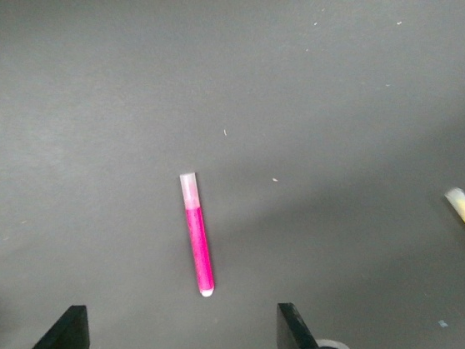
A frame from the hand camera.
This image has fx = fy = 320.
Right now, the pink marker at x=193, y=210 is 7.1in from the gripper tips.
